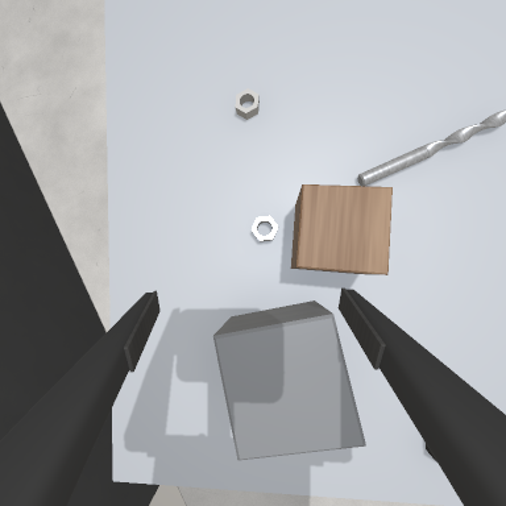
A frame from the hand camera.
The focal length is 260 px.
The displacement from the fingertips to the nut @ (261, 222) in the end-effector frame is 1.2 centimetres to the right, 1.3 centimetres up and 7.4 centimetres forward.
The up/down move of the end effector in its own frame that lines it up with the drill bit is 5.9 centimetres up.
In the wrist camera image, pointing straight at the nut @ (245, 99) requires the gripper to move up.
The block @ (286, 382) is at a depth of 11.9 centimetres.
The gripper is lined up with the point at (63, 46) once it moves 15.5 centimetres to the left and 13.7 centimetres up.
